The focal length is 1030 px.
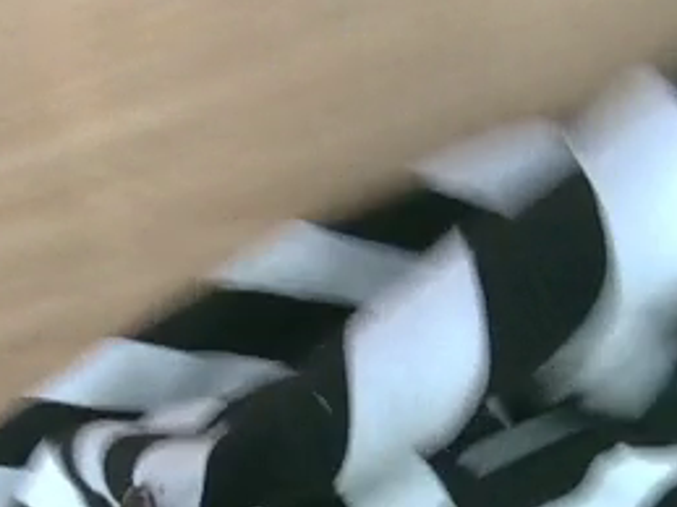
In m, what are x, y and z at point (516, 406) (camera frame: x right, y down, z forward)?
(0.040, 0.035, 0.237)

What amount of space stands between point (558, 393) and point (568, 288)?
2.6cm

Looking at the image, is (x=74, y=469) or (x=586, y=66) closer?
(x=74, y=469)

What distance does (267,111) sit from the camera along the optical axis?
277 mm

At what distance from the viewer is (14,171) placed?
28.3cm

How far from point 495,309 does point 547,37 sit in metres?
0.080

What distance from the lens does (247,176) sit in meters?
0.276

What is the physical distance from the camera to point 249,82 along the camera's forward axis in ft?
0.913

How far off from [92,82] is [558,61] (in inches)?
4.76

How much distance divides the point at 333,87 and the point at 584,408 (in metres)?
0.103

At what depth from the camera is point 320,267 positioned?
25.8cm

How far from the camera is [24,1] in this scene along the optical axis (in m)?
0.287

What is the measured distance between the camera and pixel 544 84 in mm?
270

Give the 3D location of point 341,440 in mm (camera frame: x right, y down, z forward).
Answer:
(0, 40, 220)

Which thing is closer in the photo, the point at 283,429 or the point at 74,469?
the point at 283,429

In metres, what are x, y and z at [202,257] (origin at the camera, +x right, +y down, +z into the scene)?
(-0.037, 0.001, 0.275)

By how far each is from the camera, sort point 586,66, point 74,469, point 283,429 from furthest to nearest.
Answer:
point 586,66 → point 74,469 → point 283,429

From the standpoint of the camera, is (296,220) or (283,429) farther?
(296,220)

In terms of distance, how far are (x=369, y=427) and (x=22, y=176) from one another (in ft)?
0.417

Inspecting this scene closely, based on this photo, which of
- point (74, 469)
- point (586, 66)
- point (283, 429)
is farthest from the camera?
point (586, 66)

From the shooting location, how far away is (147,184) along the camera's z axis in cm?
27.8

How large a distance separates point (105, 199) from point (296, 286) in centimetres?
6.2

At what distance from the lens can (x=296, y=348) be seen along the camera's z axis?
0.834 feet
